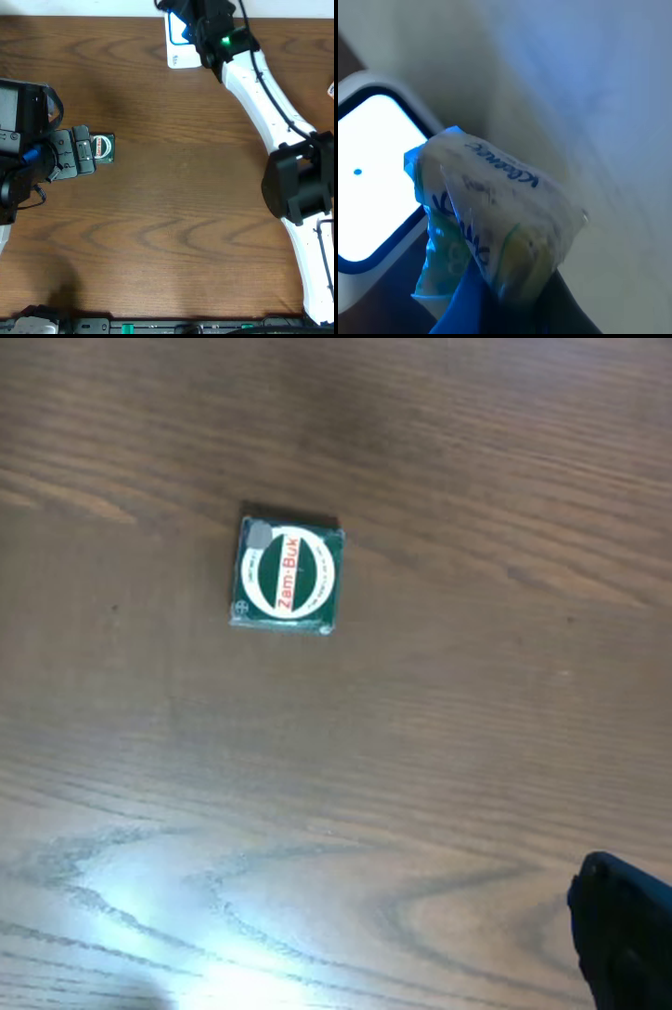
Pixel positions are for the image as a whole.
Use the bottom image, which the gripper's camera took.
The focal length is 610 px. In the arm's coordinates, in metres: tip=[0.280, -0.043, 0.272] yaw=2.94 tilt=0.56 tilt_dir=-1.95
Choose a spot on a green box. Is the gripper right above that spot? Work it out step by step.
Green box: at (288, 575)
Going straight down, the gripper lands at: (220, 772)
Gap right in the picture ≈ 0.037 m
Gap up in the picture ≈ 0.118 m
Picture right, in the arm's axes = (cos(yaw), sin(yaw)) = (cos(2.94), sin(2.94)) = (-0.980, 0.200)
Picture up, in the arm's axes = (-sin(yaw), cos(yaw)) = (-0.200, -0.980)
Move = gap right × picture right + gap up × picture up = 0.037 × (-0.980, 0.200) + 0.118 × (-0.200, -0.980) = (-0.060, -0.108) m
Target = tip + move = (0.280, -0.043) + (-0.060, -0.108) = (0.220, -0.151) m
Distance to move = √((-0.060)² + (-0.108)²) = 0.124 m
Lined up (within 0.02 m)? 0.124 ≥ 0.02, so no
